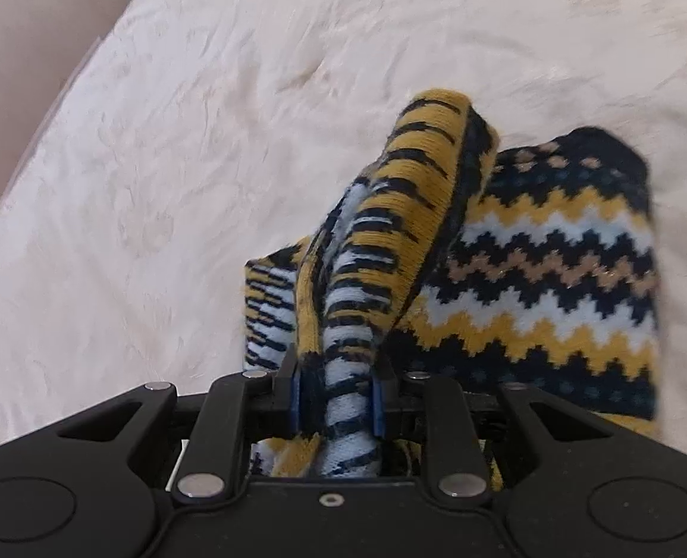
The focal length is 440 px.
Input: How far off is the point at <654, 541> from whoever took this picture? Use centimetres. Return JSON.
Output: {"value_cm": 4.0}
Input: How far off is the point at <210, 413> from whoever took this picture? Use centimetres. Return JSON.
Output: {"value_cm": 8.0}
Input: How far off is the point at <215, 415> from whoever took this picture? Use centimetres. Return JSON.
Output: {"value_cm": 7.9}
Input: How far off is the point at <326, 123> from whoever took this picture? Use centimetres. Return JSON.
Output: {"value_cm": 32.2}
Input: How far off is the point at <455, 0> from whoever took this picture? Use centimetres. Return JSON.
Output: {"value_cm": 31.8}
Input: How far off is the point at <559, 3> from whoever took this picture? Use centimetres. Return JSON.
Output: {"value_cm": 27.7}
